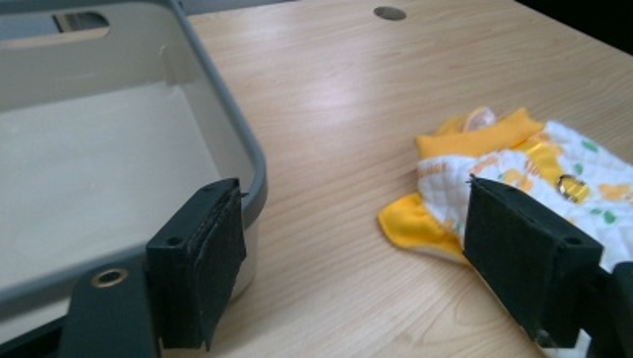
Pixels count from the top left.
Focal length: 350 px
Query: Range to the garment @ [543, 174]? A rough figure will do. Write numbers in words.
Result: twenty-four centimetres
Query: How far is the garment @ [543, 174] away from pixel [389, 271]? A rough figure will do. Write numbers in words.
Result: thirteen centimetres
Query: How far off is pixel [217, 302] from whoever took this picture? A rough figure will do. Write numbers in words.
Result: eight centimetres
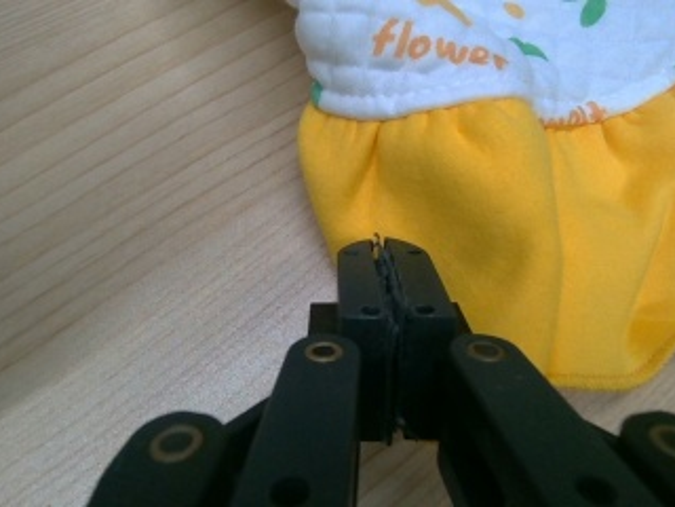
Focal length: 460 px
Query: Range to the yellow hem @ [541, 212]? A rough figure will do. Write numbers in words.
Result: nine centimetres
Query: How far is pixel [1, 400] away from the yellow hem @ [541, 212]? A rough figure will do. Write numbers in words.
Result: thirteen centimetres
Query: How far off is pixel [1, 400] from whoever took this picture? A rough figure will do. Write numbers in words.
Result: ten centimetres
